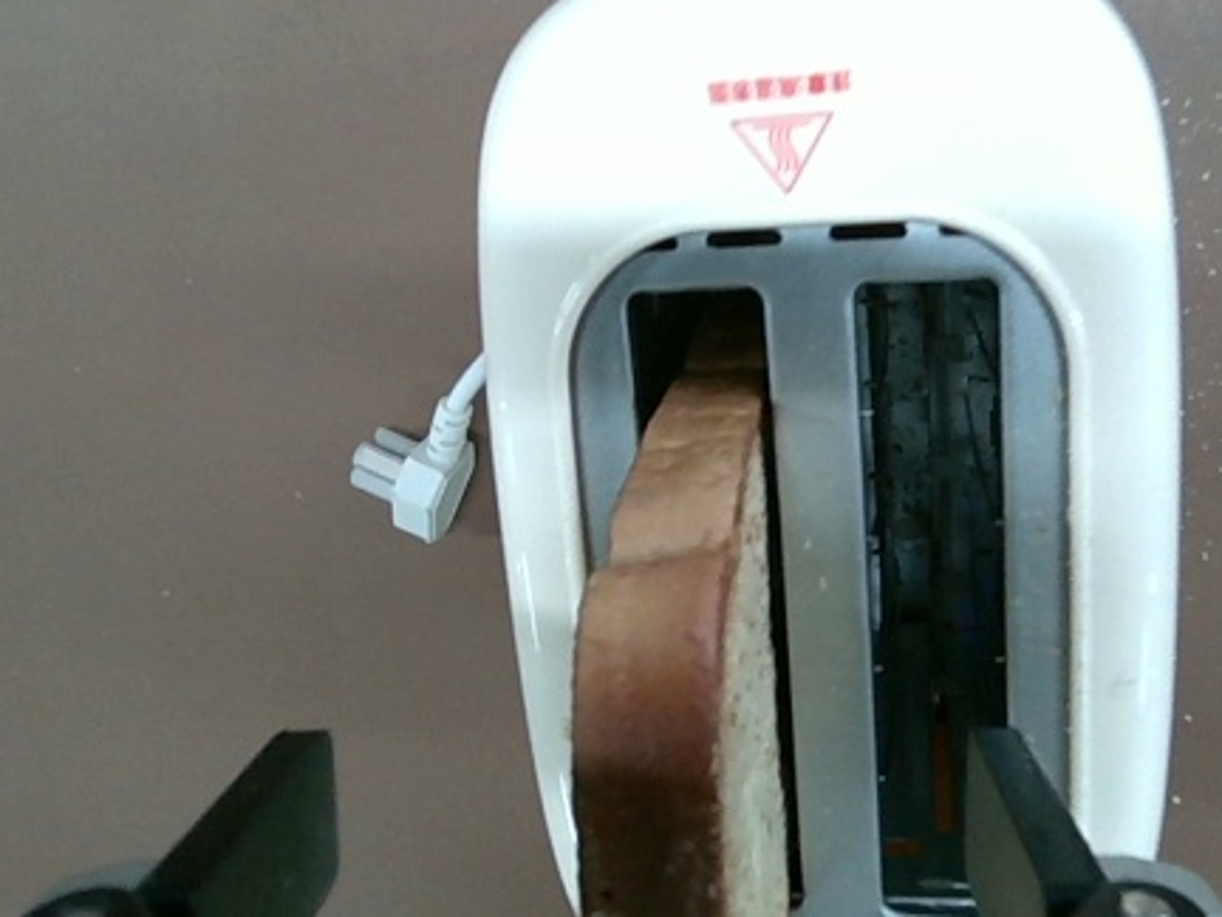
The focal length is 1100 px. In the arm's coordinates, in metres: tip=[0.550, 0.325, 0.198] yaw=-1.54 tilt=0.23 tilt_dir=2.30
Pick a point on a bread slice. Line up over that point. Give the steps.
Bread slice: pixel (677, 774)
Where the gripper would land: (653, 754)
Error right in the picture ≈ 0.009 m
Error up in the picture ≈ 0.015 m
Picture right, in the arm's axes = (cos(yaw), sin(yaw)) = (cos(-1.54), sin(-1.54)) = (0.031, -1.000)
Picture up, in the arm's axes = (-sin(yaw), cos(yaw)) = (1.000, 0.031)
Move = error right × picture right + error up × picture up = 0.009 × (0.031, -1.000) + 0.015 × (1.000, 0.031) = (0.015, -0.009) m
Target = tip + move = (0.550, 0.325) + (0.015, -0.009) = (0.565, 0.316) m
Distance to move = √(0.015² + (-0.009)²) = 0.017 m
Lined up before the move (within 0.02 m)? 0.017 < 0.02, so yes
